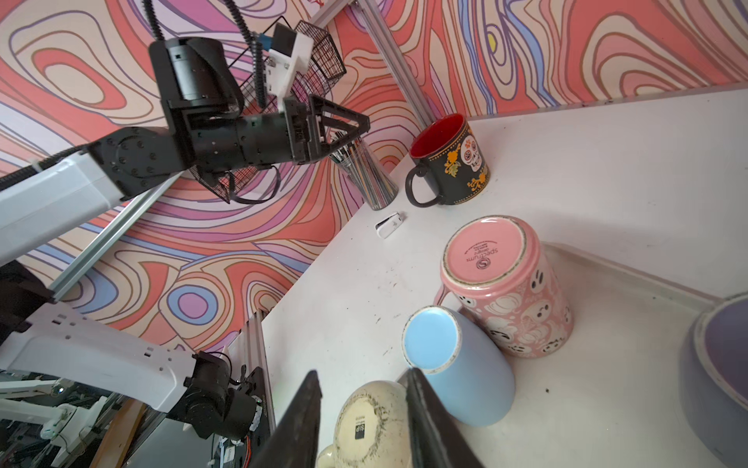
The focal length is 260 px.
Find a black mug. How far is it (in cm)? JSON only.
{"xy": [445, 153], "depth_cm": 41.7}
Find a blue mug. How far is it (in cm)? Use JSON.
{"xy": [463, 364], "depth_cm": 21.0}
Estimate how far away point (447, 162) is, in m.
0.425
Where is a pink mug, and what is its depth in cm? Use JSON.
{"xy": [497, 273], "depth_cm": 21.4}
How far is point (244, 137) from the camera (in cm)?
30.1
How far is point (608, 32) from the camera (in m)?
0.377
